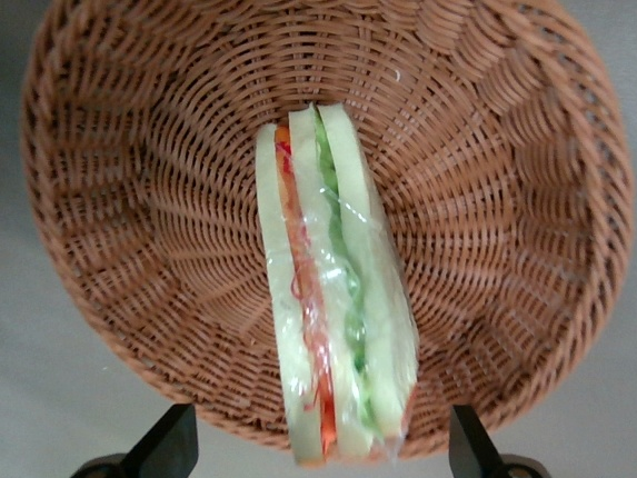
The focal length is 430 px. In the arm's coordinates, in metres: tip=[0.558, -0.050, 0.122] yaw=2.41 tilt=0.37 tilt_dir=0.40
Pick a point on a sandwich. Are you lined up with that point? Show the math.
Sandwich: pixel (334, 289)
Spot straight below the gripper: (328, 405)
Error right in the image ≈ -0.002 m
Error up in the image ≈ 0.036 m
Image right, in the arm's axes = (cos(yaw), sin(yaw)) = (cos(2.41), sin(2.41)) = (-0.744, 0.668)
Image up, in the arm's axes = (-sin(yaw), cos(yaw)) = (-0.668, -0.744)
Move = error right × image right + error up × image up = -0.002 × (-0.744, 0.668) + 0.036 × (-0.668, -0.744) = (-0.023, -0.028) m
Goal = tip + move = (0.558, -0.050) + (-0.023, -0.028) = (0.535, -0.078) m
Length of the move = √((-0.023)² + (-0.028)²) = 0.036 m
Lined up (within 0.02 m)? 0.036 ≥ 0.02, so no
